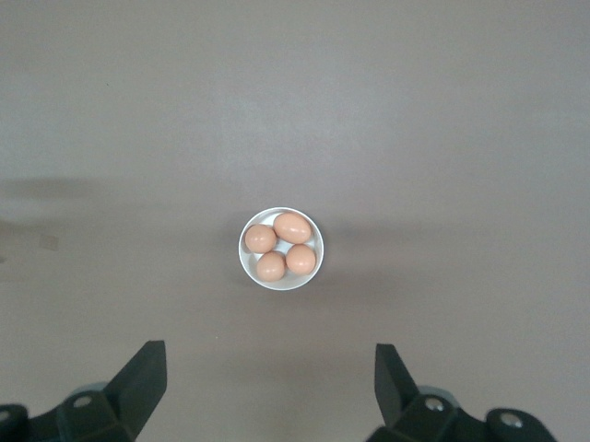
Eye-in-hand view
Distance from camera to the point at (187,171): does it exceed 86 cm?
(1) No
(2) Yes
1
